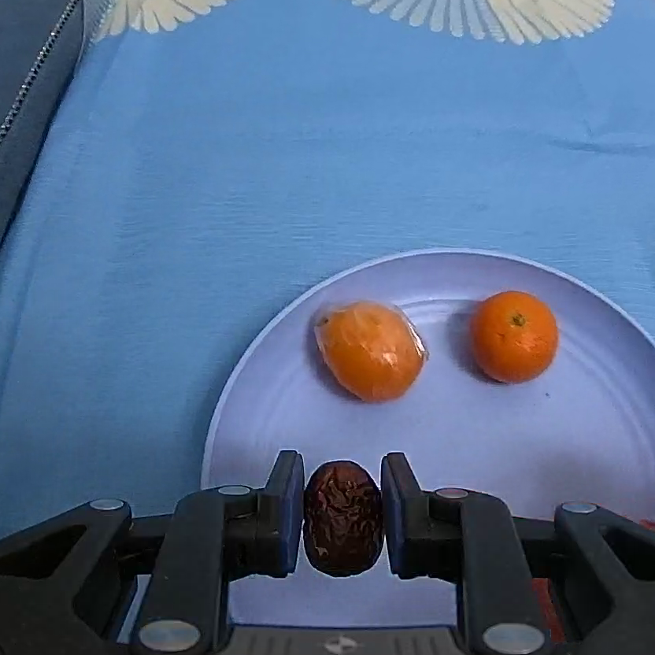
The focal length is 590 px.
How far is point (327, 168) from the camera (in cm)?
30.2
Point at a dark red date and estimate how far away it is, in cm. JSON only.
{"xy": [343, 519], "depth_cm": 12.3}
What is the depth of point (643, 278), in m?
0.27
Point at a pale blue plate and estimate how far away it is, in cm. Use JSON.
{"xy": [623, 420], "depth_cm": 22.6}
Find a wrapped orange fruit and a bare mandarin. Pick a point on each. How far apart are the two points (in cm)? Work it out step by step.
Wrapped orange fruit: pixel (372, 351), depth ≈ 21.5 cm
Bare mandarin: pixel (514, 335), depth ≈ 22.2 cm
Difference across the image ≈ 5.6 cm
Depth difference = 22.2 − 21.5 = 0.7 cm
Distance = √(difference across the image² + depth difference²) = √(5.6² + 0.7²) = 5.6 cm
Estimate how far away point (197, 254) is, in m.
0.27
